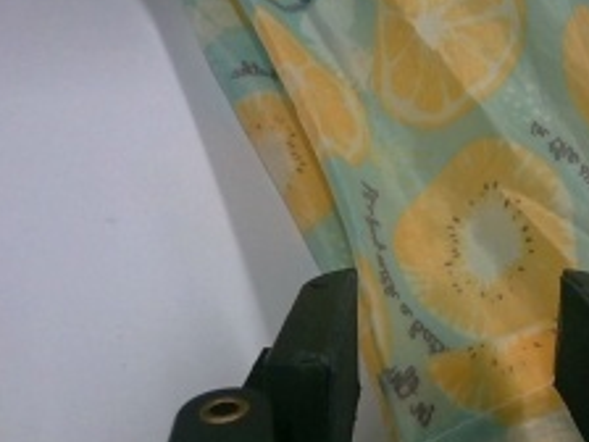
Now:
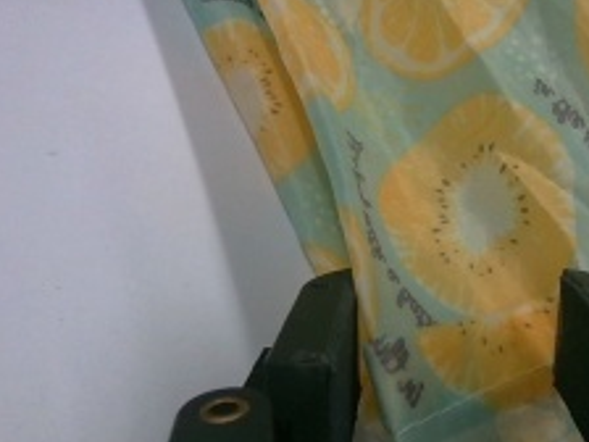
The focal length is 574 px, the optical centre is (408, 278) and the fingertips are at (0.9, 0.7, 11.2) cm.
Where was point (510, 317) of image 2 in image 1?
[520, 338]
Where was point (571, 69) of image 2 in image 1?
[564, 111]
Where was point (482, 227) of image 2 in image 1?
[491, 258]
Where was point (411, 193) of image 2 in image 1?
[424, 232]
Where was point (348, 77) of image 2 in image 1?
[363, 132]
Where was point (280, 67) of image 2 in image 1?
[300, 130]
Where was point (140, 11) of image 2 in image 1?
[179, 90]
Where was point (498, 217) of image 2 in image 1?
[505, 247]
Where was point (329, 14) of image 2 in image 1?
[345, 76]
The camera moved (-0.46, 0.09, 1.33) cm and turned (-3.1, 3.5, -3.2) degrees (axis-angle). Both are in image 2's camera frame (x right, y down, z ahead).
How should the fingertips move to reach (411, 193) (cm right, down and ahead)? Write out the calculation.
In image 1: (424, 232)
Lens distortion: small
With the camera's turn undone = (424, 232) rotated by (3.1, -3.5, 3.2) degrees = (392, 201)
Shift in x = 392 - 411 = -19 px
Pixels from centre = 392 - 408 = -16 px
Depth = (focal length * move right - pixels from centre * move ahead) / shift = (574 * (-0.46) - (-16) * 1.33) / (-19) = (-264.04 - (-21.28)) / (-19) = -242.76 / (-19) = 12.8 cm
Right of the camera = (x - centre x) * depth / focal length = (411 - 408) * 12.8 / 574 = 0.1 cm
Down from the camera = (y - centre y) * depth / focal length = (193 - 278) * 12.8 / 574 = -1.9 cm
Offset = (right, down, depth) - fingertips = (0.1, -1.9, 12.8) - (0.9, 0.7, 11.2) = (-0.8, -2.6, 1.6) cm
Would the fingertips close on that exact spot? no
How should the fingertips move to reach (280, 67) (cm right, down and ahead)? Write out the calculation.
In image 1: (300, 130)
Lens distortion: small, but the shift is too small to rely on once the turn is undone
Estimated depth: about 14.1 cm
Right of the camera = (x - centre x) * depth / focal length = (280 - 408) * 14.1 / 574 = -3.1 cm
Down from the camera = (y - centre y) * depth / focal length = (67 - 278) * 14.1 / 574 = -5.2 cm
Offset = (right, down, depth) - fingertips = (-3.1, -5.2, 14.1) - (0.9, 0.7, 11.2) = (-4.0, -5.9, 2.9) cm
Would the fingertips close on that exact spot? no
